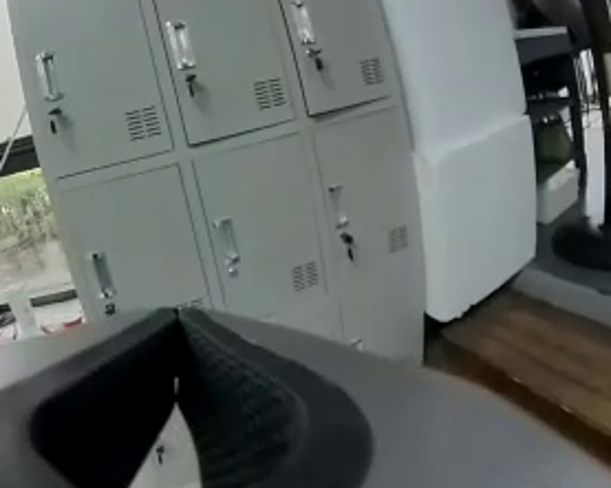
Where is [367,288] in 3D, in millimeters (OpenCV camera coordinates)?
(166, 119, 968)

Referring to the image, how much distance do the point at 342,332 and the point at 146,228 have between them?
1.963ft

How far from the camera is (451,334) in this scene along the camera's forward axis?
117.4cm

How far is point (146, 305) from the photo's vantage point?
70.8 centimetres

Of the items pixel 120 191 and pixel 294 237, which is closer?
pixel 120 191

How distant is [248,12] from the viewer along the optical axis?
2.021 ft

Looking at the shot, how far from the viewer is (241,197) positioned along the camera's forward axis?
0.733 metres

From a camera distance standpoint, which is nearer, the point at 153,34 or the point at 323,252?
the point at 153,34

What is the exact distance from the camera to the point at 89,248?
61.4 centimetres

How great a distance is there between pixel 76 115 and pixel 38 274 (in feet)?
3.488

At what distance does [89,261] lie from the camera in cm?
62.3

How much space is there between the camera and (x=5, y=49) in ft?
2.685

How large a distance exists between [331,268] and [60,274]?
117.1 centimetres

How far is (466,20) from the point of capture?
0.855m

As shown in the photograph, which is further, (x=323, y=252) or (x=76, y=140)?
(x=323, y=252)

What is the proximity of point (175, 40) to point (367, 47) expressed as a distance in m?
0.487

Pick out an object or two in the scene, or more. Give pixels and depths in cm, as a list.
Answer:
- lockers (204, 100): 63.1 cm

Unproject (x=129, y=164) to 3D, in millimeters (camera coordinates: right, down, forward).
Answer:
(-353, -152, 599)
